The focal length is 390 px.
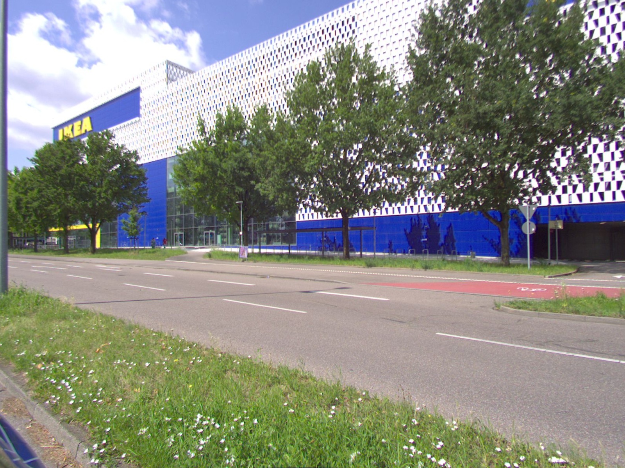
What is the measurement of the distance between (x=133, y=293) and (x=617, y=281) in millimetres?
17288

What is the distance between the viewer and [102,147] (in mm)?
48716

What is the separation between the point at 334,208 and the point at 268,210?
509 inches

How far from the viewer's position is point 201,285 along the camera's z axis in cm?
1522

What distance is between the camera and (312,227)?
48068 mm

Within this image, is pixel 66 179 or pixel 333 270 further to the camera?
pixel 66 179

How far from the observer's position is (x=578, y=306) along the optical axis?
855 cm

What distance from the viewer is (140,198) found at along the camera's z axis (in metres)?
48.4

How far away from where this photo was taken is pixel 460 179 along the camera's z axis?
20.7 metres

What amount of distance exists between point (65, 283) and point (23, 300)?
760 centimetres

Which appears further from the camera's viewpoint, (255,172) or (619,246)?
(619,246)

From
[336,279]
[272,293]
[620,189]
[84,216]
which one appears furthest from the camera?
[84,216]

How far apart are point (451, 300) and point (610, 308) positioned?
12.1ft

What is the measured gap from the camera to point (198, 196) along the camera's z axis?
106 ft

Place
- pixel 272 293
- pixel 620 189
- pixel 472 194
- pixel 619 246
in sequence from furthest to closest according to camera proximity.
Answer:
pixel 619 246, pixel 620 189, pixel 472 194, pixel 272 293

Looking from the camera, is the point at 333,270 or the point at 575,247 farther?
the point at 575,247

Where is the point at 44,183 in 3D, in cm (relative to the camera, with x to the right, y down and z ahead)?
(-3109, -569, 4490)

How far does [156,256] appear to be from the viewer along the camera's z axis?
126 ft

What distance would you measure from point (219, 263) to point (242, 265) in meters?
3.37

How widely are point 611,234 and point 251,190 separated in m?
34.2

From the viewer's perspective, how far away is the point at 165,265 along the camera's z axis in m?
29.3

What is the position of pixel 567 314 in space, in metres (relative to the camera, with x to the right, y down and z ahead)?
(5.48, 1.67, 8.44)

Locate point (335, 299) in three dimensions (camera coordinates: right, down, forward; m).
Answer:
(0.66, 1.85, 11.29)
